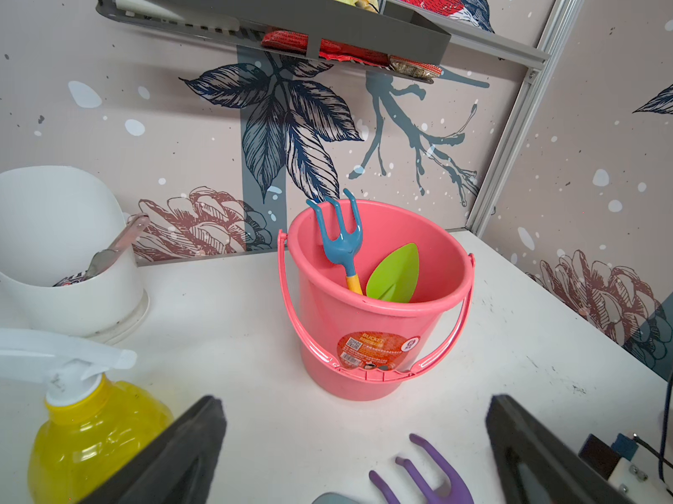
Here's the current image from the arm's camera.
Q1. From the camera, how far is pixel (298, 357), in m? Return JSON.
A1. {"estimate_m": 0.401}

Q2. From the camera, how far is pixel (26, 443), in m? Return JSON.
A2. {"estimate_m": 0.291}

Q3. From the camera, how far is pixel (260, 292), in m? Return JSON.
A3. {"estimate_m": 0.491}

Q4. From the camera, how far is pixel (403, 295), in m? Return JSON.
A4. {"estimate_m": 0.399}

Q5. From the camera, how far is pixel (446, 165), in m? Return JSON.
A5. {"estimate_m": 0.740}

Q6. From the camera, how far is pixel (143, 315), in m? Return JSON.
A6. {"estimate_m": 0.412}

